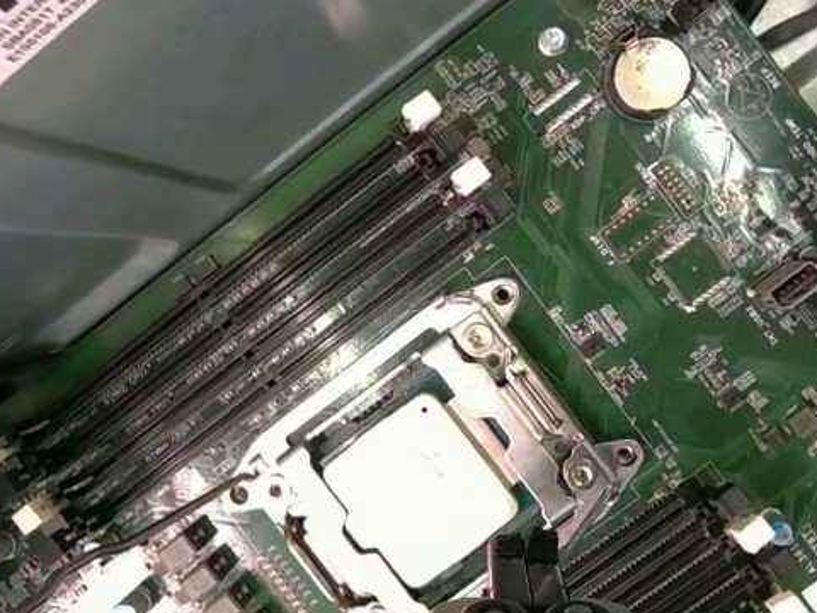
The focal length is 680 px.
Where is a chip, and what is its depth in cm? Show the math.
Pixel: (422, 492)
Edges: (368, 432), (466, 556)
Size in pixels = √((466 − 368)² + (556 − 432)²) = 158 px
True size ≈ 4.3 cm
Depth = focal length × true size ÷ size in pixels = 680 × 4.3 ÷ 158 = 18.5 cm
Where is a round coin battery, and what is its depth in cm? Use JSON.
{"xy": [649, 74], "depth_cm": 17.6}
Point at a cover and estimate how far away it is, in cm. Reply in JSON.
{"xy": [530, 411], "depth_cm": 18.0}
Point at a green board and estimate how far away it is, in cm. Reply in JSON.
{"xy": [731, 372], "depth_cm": 18.3}
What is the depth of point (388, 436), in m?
0.179
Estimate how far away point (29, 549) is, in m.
0.194
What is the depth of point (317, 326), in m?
0.187
